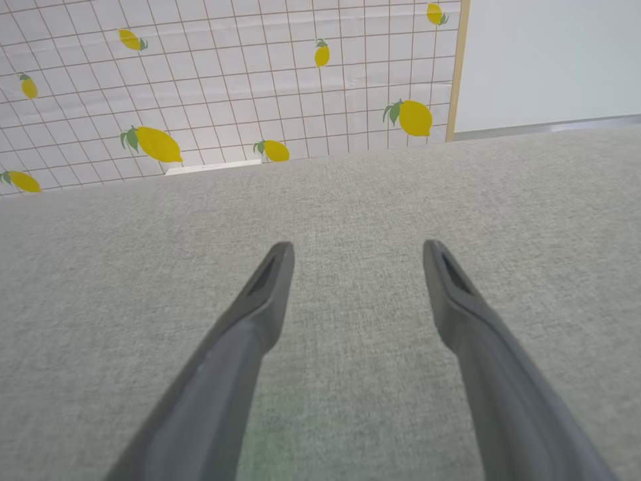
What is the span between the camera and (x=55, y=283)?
17.2cm

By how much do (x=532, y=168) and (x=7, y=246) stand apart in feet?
1.132

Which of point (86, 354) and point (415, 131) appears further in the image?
point (415, 131)

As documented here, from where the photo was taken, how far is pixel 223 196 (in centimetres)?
23.0

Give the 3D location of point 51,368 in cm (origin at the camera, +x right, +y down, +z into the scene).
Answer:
(-10.4, 4.9, 13.0)

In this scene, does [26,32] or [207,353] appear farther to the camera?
[26,32]

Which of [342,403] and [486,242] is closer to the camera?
[342,403]

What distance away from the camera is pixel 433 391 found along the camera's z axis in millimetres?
104

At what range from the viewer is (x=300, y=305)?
13.8cm

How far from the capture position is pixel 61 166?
0.779 meters

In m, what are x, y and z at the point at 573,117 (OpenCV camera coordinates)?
(0.795, -0.388, 0.937)

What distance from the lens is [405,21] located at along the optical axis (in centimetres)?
62.3

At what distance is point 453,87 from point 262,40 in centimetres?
42.7

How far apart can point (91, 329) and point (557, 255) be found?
0.209 m

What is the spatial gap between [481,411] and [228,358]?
53 mm

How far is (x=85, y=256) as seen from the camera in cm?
18.7

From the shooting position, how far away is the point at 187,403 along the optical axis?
0.197 ft

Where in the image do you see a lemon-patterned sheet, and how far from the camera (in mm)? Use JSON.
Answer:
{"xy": [185, 79], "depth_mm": 674}
